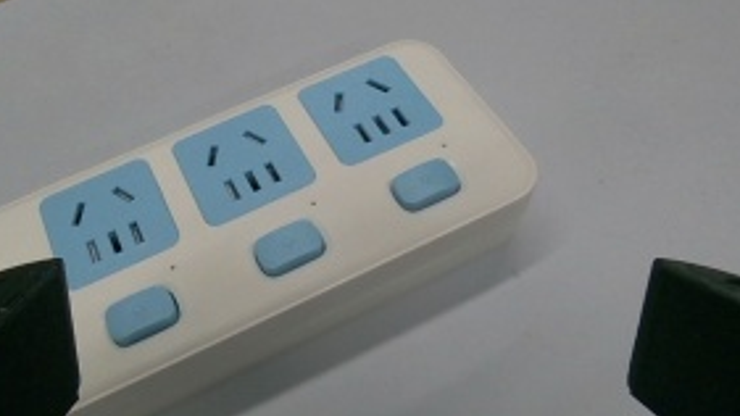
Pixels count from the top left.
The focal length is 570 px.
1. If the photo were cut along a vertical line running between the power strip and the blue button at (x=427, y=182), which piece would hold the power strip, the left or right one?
left
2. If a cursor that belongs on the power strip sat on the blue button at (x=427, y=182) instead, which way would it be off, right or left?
right
